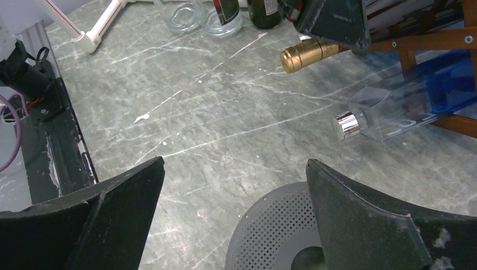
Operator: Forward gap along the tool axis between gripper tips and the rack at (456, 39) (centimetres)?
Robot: 15.5 centimetres
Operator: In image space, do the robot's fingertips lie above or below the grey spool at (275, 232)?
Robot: above
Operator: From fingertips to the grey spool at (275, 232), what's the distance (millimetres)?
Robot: 164 millimetres
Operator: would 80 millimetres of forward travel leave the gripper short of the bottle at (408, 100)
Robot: yes
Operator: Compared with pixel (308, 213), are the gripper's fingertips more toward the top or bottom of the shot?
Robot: top
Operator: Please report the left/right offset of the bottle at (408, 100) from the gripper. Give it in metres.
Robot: right 0.201 metres
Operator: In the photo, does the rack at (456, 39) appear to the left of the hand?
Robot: no
